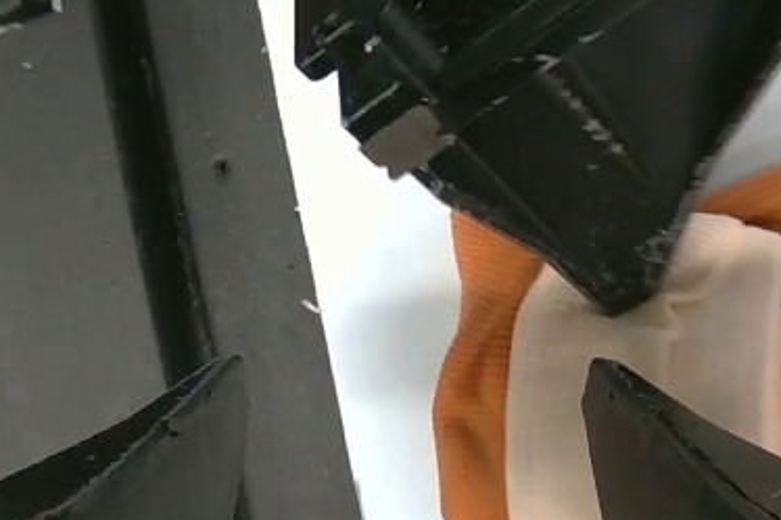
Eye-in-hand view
the black base rail @ (222,195) offset left or right - Left by 50 millimetres
